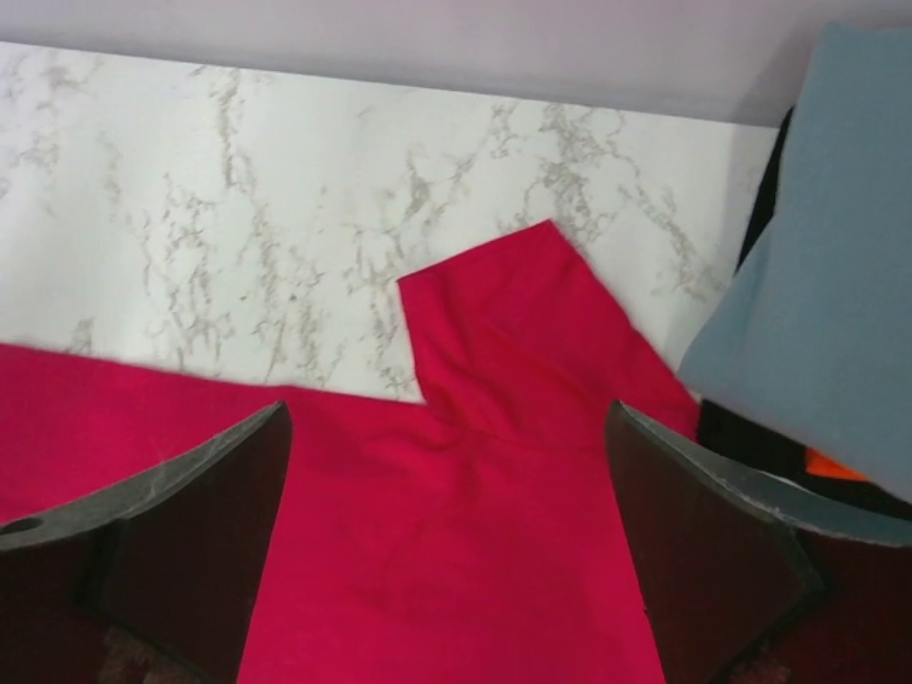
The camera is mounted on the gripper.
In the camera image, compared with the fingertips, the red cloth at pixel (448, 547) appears lower.
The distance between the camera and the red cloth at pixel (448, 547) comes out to 33.0 centimetres.
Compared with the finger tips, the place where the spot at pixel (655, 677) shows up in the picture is lower.
